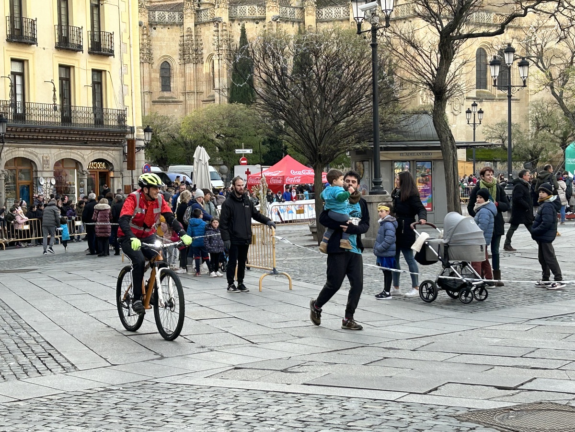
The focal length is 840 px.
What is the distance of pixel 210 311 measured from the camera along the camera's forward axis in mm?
10742

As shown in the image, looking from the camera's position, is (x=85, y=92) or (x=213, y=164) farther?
(x=213, y=164)

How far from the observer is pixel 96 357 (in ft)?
26.4

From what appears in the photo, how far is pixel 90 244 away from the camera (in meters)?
22.2

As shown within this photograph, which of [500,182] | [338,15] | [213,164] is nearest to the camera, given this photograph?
[500,182]

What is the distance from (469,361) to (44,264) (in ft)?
46.9

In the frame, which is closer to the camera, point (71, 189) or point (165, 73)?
point (71, 189)

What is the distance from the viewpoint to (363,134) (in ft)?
86.8

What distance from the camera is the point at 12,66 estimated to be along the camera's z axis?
117 ft

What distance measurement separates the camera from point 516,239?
69.5 ft

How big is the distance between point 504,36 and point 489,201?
195 ft

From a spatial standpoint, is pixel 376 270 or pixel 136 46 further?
pixel 136 46

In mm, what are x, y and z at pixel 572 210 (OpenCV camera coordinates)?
(9373, -197, 27750)

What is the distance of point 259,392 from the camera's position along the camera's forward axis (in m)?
6.51

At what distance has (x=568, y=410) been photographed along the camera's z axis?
5707 millimetres

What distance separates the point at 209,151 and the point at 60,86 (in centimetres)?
2328

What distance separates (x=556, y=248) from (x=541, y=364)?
1186 centimetres

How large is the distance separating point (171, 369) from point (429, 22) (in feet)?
43.9

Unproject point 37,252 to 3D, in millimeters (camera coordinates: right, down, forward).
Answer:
(-7113, 1030, 24047)

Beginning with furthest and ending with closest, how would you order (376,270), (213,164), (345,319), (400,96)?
1. (213,164)
2. (400,96)
3. (376,270)
4. (345,319)

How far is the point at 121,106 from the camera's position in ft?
133

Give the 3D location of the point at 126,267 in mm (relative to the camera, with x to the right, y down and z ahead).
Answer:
(-1800, 575, 9430)

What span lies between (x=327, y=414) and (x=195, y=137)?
182 ft
